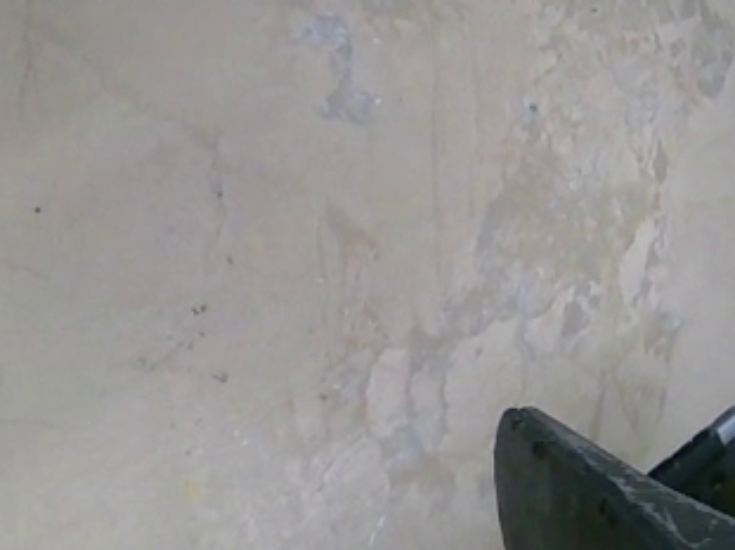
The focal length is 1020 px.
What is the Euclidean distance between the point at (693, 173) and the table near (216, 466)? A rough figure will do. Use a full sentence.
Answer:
The estimated distance from the table near (216, 466) to the point at (693, 173) is 34 centimetres.
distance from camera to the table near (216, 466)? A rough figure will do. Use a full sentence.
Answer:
As far as I can tell, the table near (216, 466) is 44 centimetres from the camera.
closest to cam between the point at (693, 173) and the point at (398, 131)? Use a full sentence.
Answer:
For the point at (693, 173) versus the point at (398, 131), closer to the camera is the point at (398, 131).
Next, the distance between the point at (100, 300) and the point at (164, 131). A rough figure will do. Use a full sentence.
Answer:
Measured in 3D, the distance from the point at (100, 300) to the point at (164, 131) is 8 centimetres.
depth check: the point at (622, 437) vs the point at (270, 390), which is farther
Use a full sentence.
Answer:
As for the point at (622, 437) and the point at (270, 390), the farther away is the point at (622, 437).
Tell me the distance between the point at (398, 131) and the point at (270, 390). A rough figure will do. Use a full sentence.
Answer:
Taking depth into account, the point at (398, 131) and the point at (270, 390) are 15 centimetres apart.
